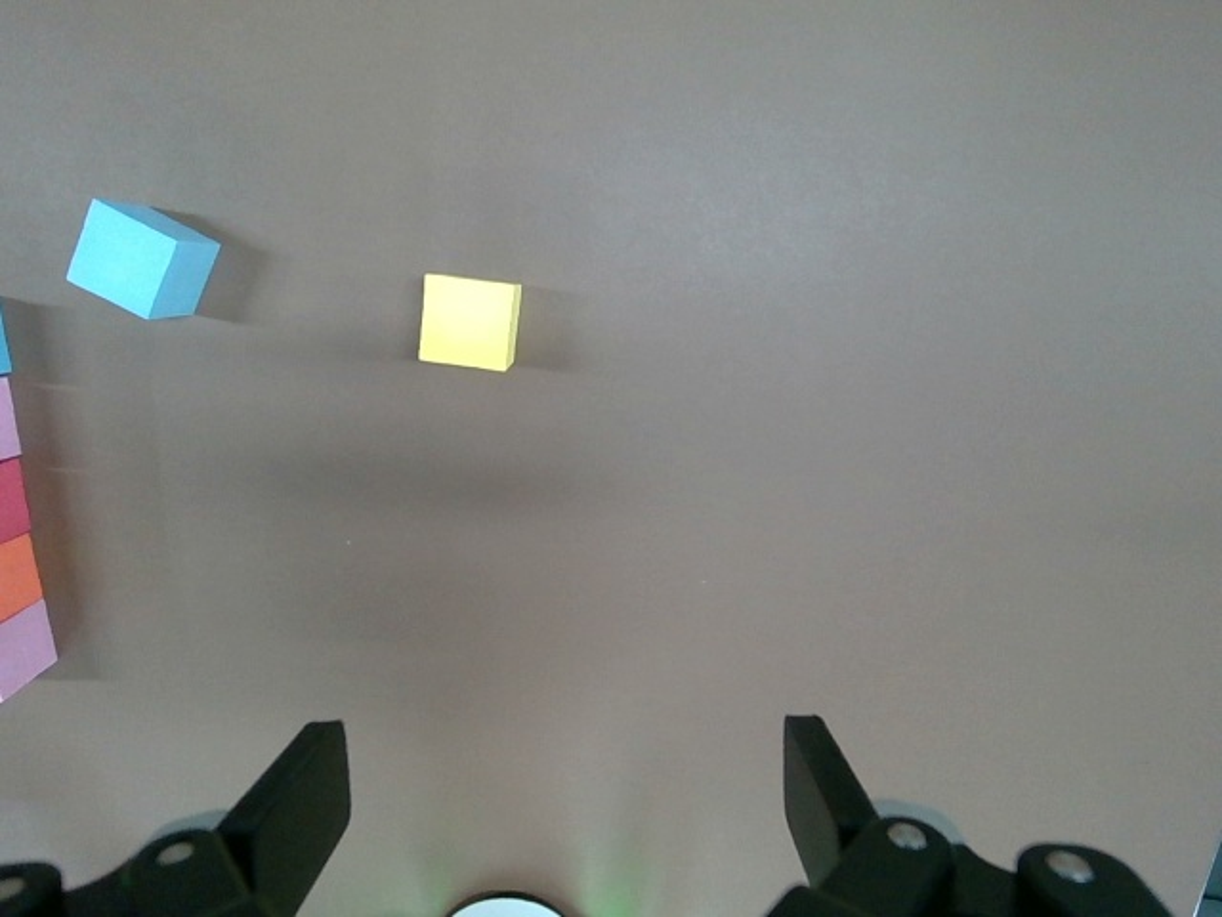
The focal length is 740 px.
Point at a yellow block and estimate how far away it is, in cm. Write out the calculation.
Position in the image: (468, 329)
Endpoints: (422, 318), (517, 327)
Size in the image = √((517 − 422)² + (327 − 318)²) = 95 px
True size ≈ 6.6 cm
Depth = focal length × true size / size in the image = 740 × 6.6 / 95 = 51.4 cm
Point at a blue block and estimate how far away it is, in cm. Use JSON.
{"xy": [138, 258], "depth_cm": 49.6}
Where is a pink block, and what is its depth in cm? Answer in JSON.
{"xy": [27, 644], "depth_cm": 60.3}
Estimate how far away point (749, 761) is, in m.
0.674
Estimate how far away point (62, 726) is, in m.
0.653
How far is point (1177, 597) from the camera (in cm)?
64.0
